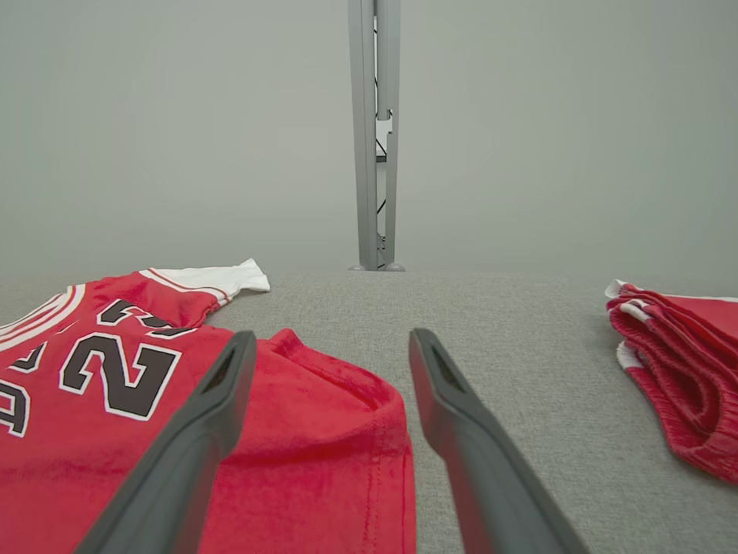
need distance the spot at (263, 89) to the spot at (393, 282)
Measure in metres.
0.421 metres
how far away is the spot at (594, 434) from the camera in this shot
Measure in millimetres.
218 millimetres
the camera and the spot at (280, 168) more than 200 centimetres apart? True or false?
False
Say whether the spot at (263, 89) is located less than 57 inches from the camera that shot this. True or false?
True
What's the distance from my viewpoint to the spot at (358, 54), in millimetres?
592 millimetres
